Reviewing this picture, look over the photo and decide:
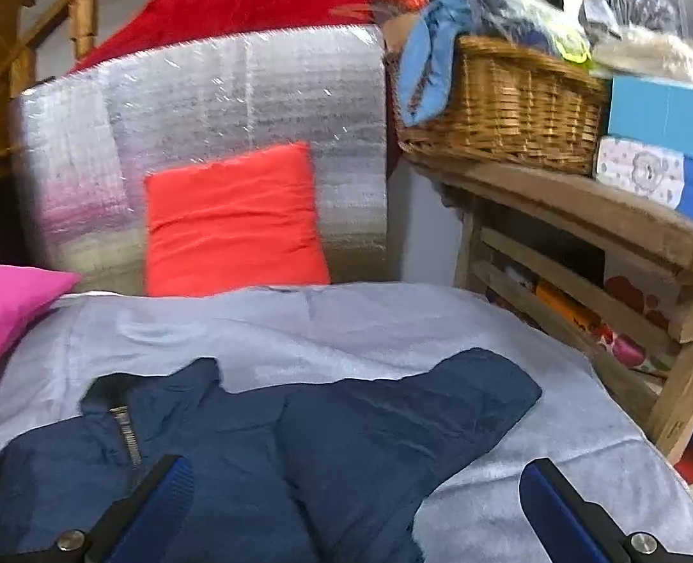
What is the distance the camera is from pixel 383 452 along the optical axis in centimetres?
30.1

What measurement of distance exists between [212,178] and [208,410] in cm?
62.5

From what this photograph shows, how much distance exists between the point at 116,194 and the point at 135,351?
20.91 inches

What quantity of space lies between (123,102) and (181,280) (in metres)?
0.49

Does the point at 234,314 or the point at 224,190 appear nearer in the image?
the point at 234,314

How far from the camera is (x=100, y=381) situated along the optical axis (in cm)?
40.7

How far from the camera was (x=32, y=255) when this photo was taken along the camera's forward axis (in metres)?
0.85

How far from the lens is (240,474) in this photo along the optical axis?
31.1 centimetres

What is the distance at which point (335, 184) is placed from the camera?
968mm

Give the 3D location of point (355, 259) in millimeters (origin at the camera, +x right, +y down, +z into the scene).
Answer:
(25, -58, 1056)

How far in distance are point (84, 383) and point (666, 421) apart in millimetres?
891

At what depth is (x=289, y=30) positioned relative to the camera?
78.7 cm

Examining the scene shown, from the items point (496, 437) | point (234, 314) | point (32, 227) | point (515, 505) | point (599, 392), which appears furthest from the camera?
point (32, 227)

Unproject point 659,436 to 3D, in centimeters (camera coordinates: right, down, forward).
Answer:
(48.8, 21.8, 42.9)

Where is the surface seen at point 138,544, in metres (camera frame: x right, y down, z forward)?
(-0.049, 0.058, 0.066)

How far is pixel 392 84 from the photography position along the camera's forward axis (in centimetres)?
81.0

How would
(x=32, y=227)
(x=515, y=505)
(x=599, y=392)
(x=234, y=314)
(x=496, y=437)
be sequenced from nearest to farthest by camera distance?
(x=515, y=505), (x=496, y=437), (x=599, y=392), (x=234, y=314), (x=32, y=227)

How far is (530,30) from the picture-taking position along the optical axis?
0.46 meters

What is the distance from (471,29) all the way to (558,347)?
521mm

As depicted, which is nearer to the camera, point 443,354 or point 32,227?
point 443,354

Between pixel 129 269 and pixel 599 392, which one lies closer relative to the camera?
pixel 599 392

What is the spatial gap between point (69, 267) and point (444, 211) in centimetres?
106.8

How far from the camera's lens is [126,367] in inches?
20.32
